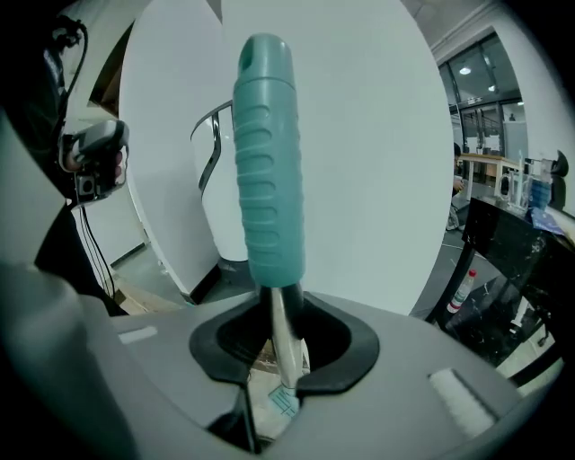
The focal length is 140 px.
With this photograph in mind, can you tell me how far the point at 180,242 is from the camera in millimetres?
694

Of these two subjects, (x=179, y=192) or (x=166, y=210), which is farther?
(x=179, y=192)

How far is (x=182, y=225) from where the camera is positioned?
716 millimetres

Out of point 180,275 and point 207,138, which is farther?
point 180,275

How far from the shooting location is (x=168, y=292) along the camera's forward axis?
87.5cm

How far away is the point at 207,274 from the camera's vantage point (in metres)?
0.84

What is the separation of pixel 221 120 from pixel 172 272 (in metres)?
0.87

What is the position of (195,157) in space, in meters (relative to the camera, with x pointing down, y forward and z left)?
(-0.352, 0.604, 0.494)

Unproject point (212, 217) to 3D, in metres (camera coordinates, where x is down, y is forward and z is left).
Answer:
(-0.030, 0.691, 0.413)

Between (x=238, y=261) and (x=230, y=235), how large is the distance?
16.7 cm

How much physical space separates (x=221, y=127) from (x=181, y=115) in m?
0.58

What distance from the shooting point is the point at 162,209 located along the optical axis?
601mm

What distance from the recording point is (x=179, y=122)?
653mm

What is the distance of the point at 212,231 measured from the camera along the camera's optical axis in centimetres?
74.6

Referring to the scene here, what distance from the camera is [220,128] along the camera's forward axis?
49.9 cm

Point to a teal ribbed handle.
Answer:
[268, 163]

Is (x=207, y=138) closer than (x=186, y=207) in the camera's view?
Yes

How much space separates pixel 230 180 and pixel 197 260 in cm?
59.8
